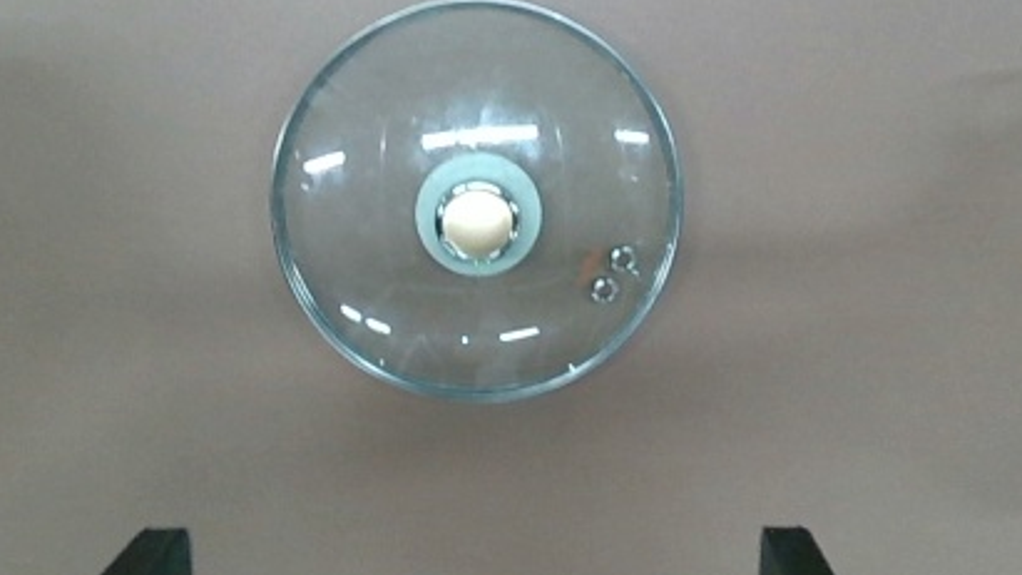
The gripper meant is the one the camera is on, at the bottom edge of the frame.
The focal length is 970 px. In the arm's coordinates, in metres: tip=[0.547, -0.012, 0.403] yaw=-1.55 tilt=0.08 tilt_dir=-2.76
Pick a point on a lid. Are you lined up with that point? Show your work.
Lid: at (478, 197)
Going straight down, the gripper lands at: (501, 184)
Offset right in the picture ≈ -0.012 m
Offset up in the picture ≈ -0.006 m
Picture right, in the arm's axes = (cos(yaw), sin(yaw)) = (cos(-1.55), sin(-1.55)) = (0.021, -1.000)
Picture up, in the arm's axes = (-sin(yaw), cos(yaw)) = (1.000, 0.021)
Move = offset right × picture right + offset up × picture up = -0.012 × (0.021, -1.000) + (-0.006) × (1.000, 0.021) = (-0.006, 0.012) m
New position = tip + move = (0.547, -0.012) + (-0.006, 0.012) = (0.541, 0.000) m
Distance to move = √((-0.006)² + 0.012²) = 0.013 m
Lined up (within 0.02 m)? 0.013 < 0.02, so yes
